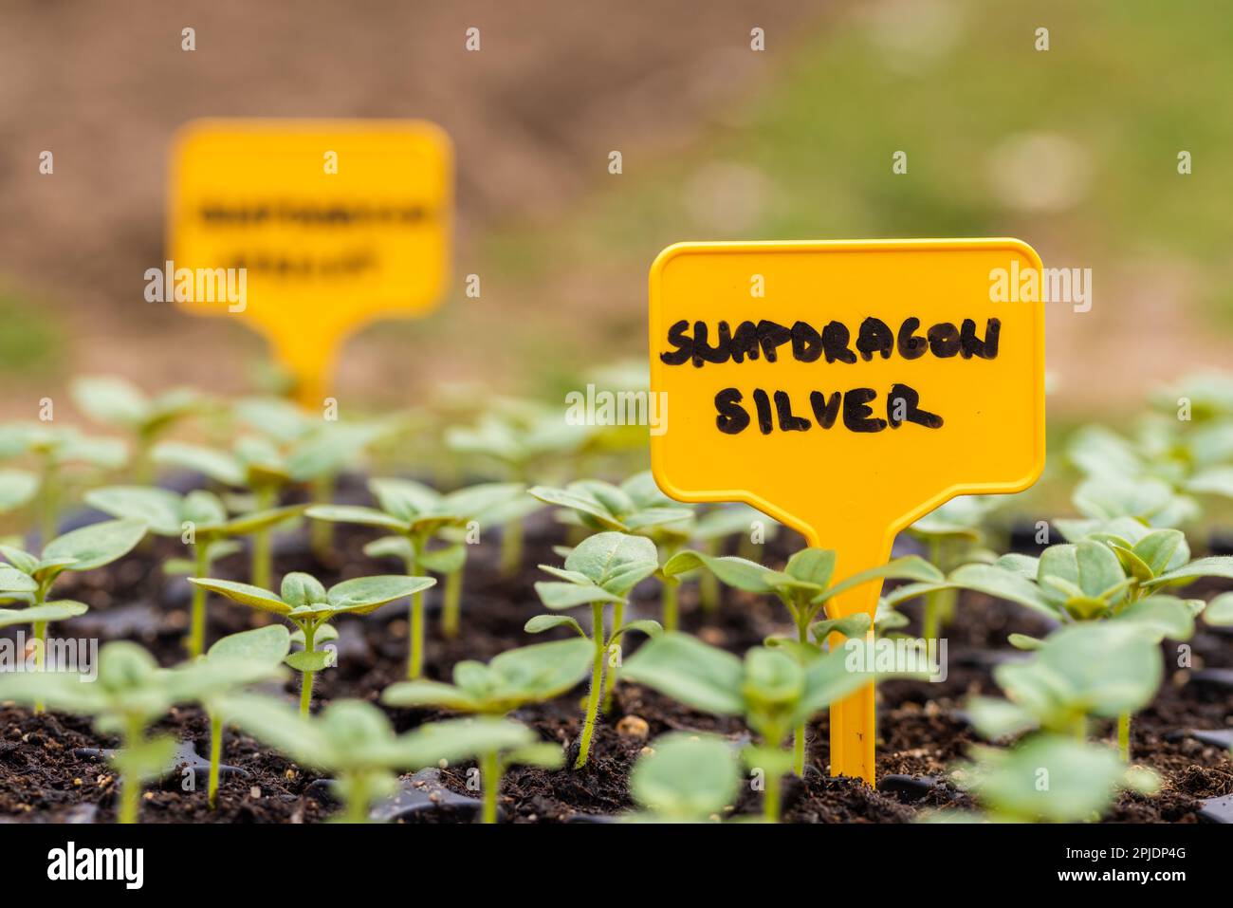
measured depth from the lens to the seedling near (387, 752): 9.7 in.
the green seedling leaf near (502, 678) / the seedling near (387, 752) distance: 1.2 in.
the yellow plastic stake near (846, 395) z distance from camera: 12.3 in.
